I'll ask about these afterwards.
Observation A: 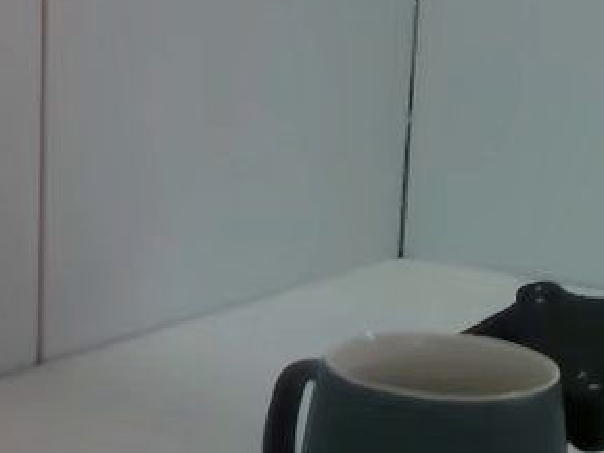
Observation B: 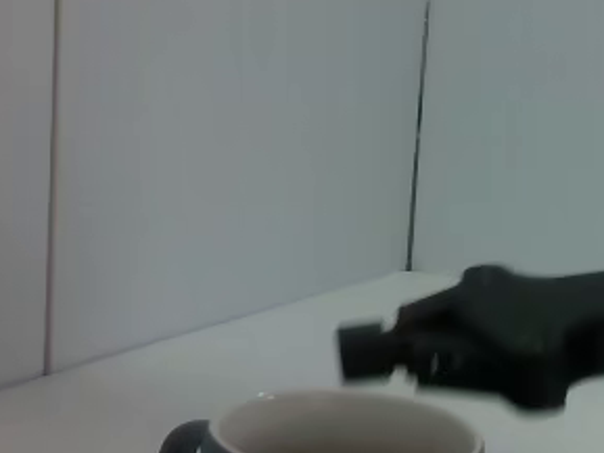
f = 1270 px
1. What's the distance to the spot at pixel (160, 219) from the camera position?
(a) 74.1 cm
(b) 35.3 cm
a
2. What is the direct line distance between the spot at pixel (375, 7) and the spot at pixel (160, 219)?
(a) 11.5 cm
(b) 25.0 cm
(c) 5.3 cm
b
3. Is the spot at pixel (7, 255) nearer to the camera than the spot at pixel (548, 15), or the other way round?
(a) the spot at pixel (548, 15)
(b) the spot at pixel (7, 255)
b
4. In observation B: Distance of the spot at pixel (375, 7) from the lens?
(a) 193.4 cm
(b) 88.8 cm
b
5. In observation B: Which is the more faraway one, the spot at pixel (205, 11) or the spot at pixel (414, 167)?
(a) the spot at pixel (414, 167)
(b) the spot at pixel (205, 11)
a
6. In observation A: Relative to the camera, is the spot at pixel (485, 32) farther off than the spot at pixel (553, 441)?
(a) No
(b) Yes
b
